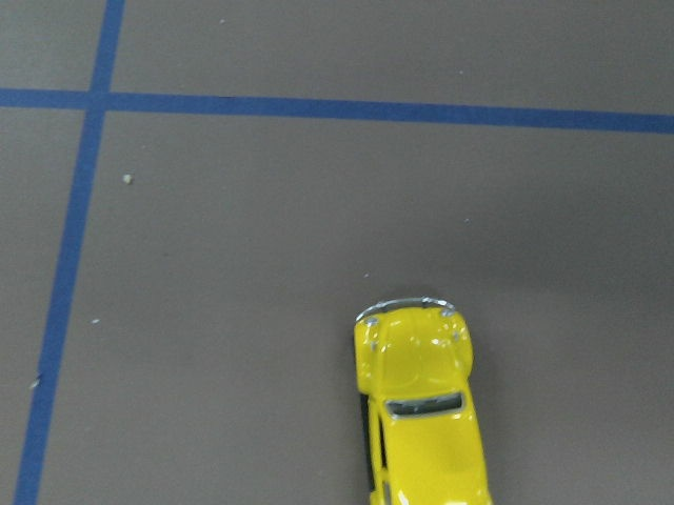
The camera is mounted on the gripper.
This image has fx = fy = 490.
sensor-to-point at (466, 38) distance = 250 millimeters
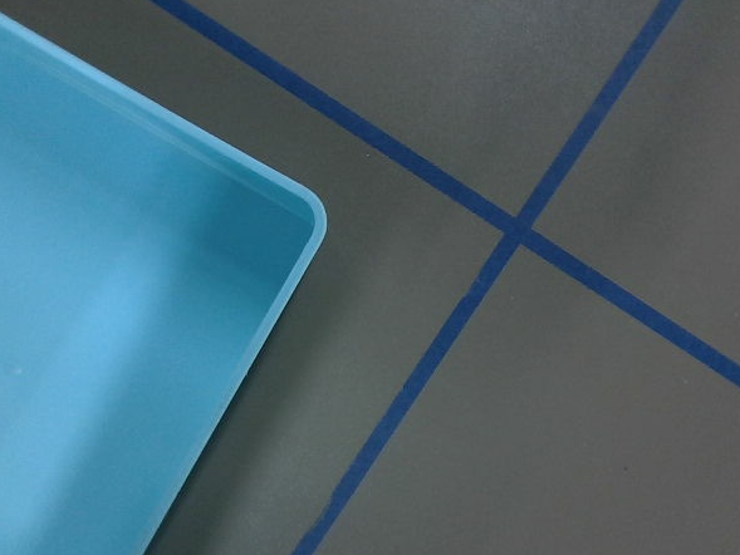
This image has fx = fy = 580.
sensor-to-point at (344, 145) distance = 324 millimeters
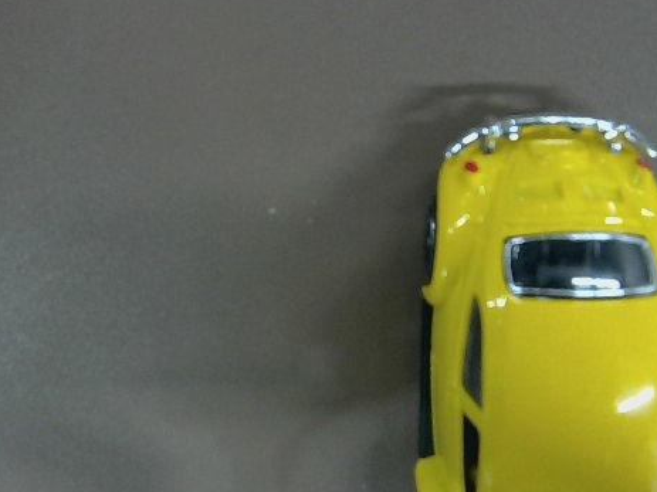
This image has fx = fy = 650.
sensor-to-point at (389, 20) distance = 138 millimeters
